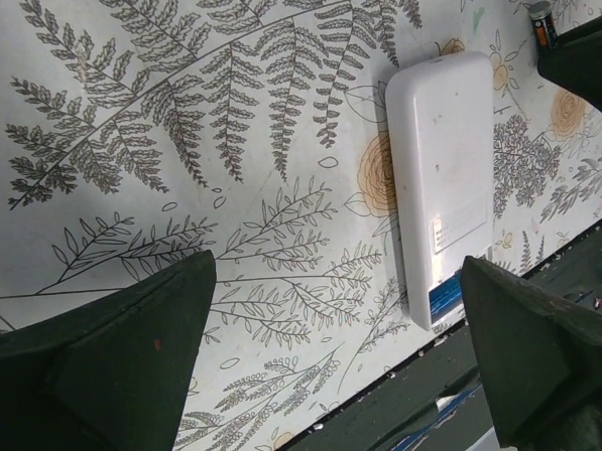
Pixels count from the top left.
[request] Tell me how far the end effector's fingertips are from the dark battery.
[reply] About 6.9in.
